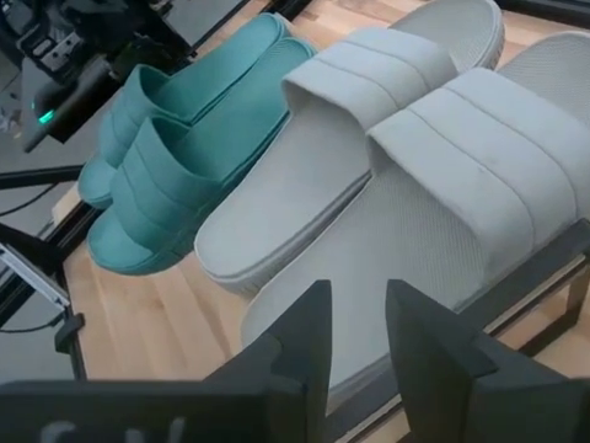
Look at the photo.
Question: Which of the gripper's sides, right or left, faces the teal slide at (177, 97) from the wrist camera's view? Answer in JSON.
Answer: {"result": "left"}

Question: Scanning the picture right to left like Arabic text, which would you reach first, the grey slide at (508, 155) or the teal slide at (177, 97)? Answer in JSON.
Answer: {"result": "the grey slide"}

Question: Using a depth slice that isolates whichever of the teal slide at (177, 97) and the grey slide at (508, 155) is nearer, would the slice exclude the grey slide at (508, 155)? Answer in JSON.
Answer: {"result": "no"}

Question: If this scene were split into depth-ordered layers for compositing, would the layer for the grey slide at (508, 155) sit above the layer for the teal slide at (177, 97)? Answer in JSON.
Answer: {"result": "yes"}

Question: In the camera's view, would moving the gripper a little to the right bring it sideways nearer to the grey slide at (508, 155)? Answer in JSON.
Answer: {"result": "yes"}

